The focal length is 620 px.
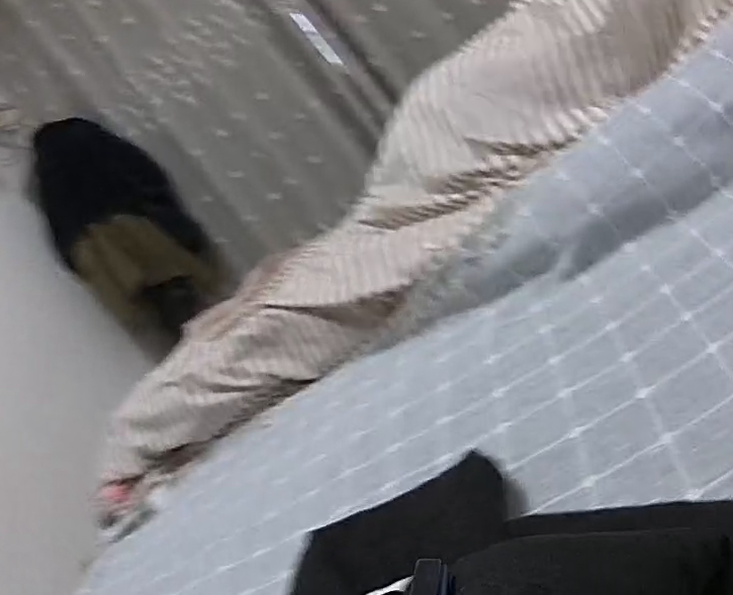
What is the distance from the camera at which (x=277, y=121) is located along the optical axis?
2.560m

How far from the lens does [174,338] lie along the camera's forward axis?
264.8cm

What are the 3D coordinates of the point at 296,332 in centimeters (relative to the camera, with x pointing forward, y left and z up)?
(111.4, 12.8, -6.3)

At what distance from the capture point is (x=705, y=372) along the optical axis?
48.1cm

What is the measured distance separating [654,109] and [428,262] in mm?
406

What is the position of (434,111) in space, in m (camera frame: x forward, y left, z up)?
(1.087, -0.112, 0.343)

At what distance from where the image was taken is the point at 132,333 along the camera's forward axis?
102.85 inches

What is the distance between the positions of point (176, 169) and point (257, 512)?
7.055 ft

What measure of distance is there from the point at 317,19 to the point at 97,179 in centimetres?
110.9

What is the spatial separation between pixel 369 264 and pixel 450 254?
0.162m

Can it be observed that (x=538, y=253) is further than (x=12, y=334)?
No

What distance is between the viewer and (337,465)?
80.2 cm

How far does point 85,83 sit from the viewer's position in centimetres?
255.1

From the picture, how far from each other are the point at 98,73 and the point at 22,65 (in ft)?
1.555

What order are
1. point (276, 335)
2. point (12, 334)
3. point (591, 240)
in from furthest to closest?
point (12, 334) → point (276, 335) → point (591, 240)

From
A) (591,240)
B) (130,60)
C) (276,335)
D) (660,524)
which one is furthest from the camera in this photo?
(130,60)

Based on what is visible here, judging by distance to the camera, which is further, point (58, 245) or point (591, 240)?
point (58, 245)

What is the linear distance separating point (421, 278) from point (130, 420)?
76.6 centimetres

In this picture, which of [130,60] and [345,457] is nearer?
[345,457]

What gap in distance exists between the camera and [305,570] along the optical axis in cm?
60.3

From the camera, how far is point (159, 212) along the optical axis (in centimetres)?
251.5

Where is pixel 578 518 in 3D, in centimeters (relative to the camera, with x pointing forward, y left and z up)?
(42.9, -16.1, -16.9)

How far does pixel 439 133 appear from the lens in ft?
3.440
